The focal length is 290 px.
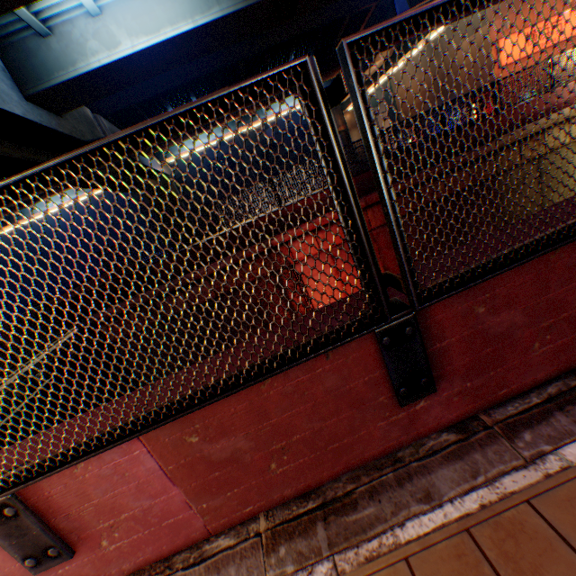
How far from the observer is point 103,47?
9.80 metres

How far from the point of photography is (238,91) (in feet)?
3.53

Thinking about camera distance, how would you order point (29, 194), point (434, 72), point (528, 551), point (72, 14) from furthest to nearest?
point (434, 72)
point (72, 14)
point (528, 551)
point (29, 194)

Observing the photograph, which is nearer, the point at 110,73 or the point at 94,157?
the point at 94,157

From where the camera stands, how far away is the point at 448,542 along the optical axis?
1.46 m

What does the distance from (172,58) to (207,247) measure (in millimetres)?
7365

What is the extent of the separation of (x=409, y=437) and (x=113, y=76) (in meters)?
14.5

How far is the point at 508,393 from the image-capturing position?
1.96 meters

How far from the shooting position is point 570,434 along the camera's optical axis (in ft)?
5.46

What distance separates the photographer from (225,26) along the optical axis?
10641 mm

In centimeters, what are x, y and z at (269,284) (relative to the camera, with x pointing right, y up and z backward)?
(-80, 14, -1249)

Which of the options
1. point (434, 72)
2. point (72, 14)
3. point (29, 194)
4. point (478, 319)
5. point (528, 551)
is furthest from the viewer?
point (434, 72)

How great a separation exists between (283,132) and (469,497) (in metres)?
2.09

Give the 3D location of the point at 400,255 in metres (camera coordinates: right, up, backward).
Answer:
(0.52, 0.15, -1.32)

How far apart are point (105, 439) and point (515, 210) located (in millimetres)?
17002

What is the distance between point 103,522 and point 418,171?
14.0m

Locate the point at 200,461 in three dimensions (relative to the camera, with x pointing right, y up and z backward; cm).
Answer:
(-53, -104, -173)

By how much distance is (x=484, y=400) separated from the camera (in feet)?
6.37

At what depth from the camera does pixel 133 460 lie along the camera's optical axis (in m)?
1.66

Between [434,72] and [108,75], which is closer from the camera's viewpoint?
[108,75]

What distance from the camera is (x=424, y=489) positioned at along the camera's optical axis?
1692 mm

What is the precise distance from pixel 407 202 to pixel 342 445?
12435 mm

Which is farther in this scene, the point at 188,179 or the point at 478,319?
the point at 188,179
